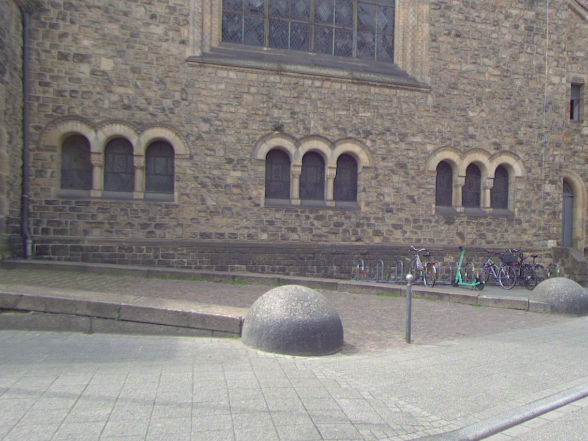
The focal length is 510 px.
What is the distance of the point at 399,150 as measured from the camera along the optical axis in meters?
15.4

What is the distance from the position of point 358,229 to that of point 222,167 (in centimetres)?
425

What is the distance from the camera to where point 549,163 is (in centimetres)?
1637

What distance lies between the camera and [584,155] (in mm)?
17836

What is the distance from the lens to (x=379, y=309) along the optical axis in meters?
9.28

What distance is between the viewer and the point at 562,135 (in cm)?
1645

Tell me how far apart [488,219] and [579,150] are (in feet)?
16.7

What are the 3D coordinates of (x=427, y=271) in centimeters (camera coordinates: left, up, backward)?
(-373, -135, -1398)

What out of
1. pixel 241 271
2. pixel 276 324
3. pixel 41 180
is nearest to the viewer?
pixel 276 324

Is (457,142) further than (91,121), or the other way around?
(457,142)

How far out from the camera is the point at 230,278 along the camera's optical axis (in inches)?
476

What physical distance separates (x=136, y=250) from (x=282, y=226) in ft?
12.9

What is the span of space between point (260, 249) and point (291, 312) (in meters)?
8.44

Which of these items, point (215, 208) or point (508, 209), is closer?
point (215, 208)

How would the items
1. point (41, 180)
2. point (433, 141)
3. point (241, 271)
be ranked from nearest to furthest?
point (241, 271)
point (41, 180)
point (433, 141)

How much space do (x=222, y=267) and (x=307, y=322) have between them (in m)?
8.58

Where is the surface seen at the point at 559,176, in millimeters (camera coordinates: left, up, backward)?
(-8845, 1423, -16443)

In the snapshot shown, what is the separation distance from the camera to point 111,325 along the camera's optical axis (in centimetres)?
676

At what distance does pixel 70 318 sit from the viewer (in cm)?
681

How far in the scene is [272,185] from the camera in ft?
49.6

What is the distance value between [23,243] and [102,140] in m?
3.14

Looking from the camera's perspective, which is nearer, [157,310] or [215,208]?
[157,310]

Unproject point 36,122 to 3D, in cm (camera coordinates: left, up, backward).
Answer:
(641, 235, -1372)
